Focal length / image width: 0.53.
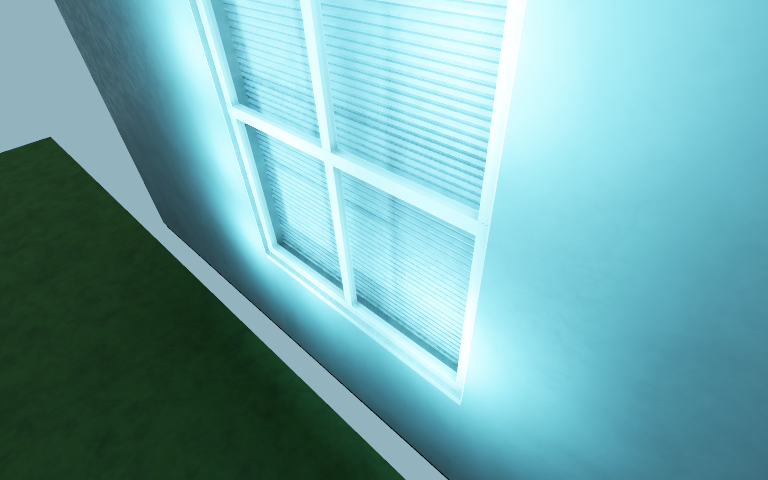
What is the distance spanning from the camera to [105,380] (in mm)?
2996

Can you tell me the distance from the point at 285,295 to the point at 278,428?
3.147ft

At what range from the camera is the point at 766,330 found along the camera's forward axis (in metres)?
0.693

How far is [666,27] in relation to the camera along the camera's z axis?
58.3cm

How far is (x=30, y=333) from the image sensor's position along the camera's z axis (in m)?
3.351

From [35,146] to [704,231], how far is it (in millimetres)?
7728

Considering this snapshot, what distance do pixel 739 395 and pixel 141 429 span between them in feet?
10.223

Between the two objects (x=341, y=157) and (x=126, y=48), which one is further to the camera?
(x=126, y=48)

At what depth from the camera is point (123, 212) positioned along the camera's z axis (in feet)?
15.070

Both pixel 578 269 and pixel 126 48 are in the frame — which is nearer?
pixel 578 269

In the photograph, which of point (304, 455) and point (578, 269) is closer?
point (578, 269)

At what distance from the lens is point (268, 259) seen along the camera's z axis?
2.262m

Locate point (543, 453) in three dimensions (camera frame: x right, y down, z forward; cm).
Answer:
(51.9, 69.4, 134.7)

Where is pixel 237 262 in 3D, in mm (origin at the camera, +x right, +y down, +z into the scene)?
(-962, 148, 2720)

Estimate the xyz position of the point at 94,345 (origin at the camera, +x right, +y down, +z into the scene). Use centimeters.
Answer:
(-226.3, 82.5, 323.6)

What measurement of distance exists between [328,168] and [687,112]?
1.035 meters

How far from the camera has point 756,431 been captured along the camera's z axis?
796 mm

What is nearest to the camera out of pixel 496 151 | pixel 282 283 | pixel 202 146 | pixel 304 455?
pixel 496 151

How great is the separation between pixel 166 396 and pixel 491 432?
93.59 inches

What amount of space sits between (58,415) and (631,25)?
3.701 meters

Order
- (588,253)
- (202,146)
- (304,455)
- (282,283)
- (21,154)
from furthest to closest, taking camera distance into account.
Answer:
(21,154) > (304,455) > (282,283) > (202,146) > (588,253)

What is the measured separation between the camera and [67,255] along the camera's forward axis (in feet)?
13.361

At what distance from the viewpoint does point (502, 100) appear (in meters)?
0.843
